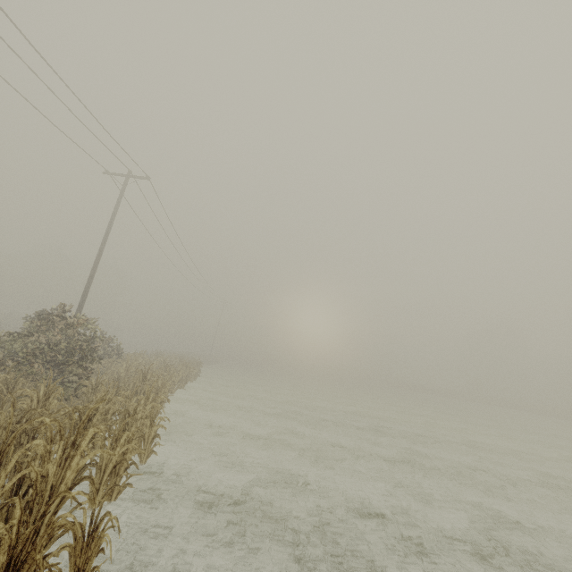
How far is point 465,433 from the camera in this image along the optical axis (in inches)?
746

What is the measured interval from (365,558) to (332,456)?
541 centimetres

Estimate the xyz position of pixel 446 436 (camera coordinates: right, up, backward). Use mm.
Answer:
(9413, -8836, -16781)

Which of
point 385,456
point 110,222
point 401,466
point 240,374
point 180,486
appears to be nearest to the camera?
point 180,486

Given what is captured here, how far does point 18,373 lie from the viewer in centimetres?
900

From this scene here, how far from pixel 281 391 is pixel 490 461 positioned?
1848 centimetres

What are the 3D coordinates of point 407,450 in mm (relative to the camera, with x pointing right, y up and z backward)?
(5242, -7085, -12289)

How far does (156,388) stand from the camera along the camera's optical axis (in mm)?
11766

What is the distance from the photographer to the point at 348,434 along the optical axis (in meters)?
13.6

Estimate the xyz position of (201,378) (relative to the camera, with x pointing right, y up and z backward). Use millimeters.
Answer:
(-8721, -9552, -29531)

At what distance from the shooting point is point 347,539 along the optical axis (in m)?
5.34

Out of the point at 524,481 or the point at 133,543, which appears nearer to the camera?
the point at 133,543

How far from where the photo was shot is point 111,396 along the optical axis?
748 cm

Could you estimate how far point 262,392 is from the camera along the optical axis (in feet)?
81.7

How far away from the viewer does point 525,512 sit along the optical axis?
305 inches

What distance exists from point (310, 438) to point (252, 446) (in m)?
3.19

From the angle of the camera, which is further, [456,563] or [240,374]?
[240,374]

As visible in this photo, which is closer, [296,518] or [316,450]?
[296,518]

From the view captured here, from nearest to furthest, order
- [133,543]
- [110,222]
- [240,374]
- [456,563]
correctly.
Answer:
[133,543], [456,563], [110,222], [240,374]
